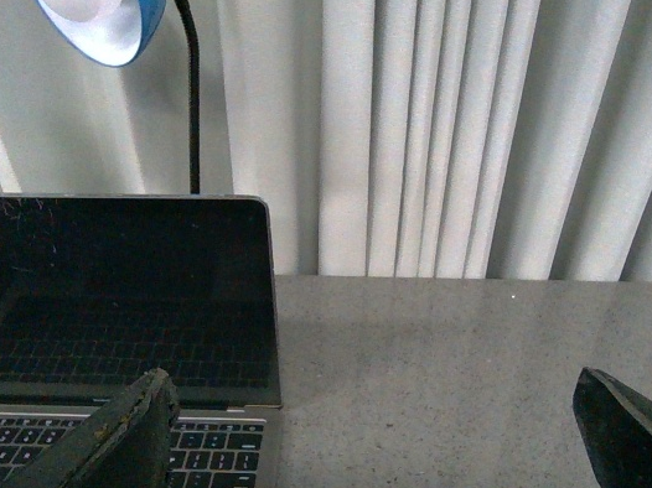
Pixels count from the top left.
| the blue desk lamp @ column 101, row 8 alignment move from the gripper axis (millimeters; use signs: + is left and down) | +167, -59 |
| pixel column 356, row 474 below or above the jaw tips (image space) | below |
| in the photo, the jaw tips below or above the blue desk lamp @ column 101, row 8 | below |
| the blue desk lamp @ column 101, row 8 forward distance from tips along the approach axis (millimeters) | 317 |
